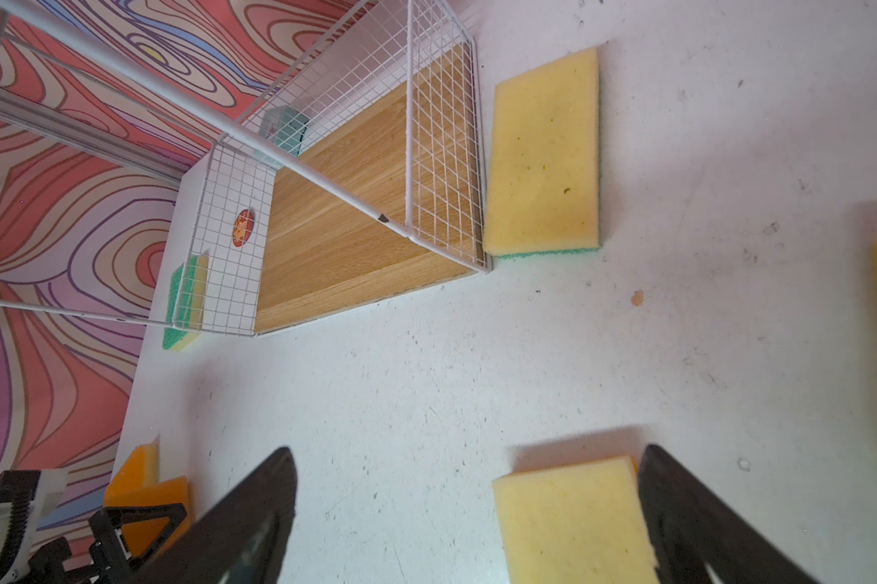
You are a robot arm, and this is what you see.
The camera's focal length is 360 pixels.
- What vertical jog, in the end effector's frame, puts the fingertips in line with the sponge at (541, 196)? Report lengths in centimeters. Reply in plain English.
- In the gripper frame, the vertical correction needed to align with the sponge at (541, 196) is 2.2 cm up.
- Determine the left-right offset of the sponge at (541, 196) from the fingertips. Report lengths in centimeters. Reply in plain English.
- For the fingers to line up with the sponge at (541, 196), the hand should shift 5.1 cm right.
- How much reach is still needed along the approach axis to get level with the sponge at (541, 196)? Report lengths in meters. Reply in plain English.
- The fingertips would come level with the sponge at (541, 196) after a forward move of 0.145 m.
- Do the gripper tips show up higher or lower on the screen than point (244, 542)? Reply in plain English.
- In the camera image, the gripper tips appear higher than point (244, 542).
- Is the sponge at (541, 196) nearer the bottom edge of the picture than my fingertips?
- No.
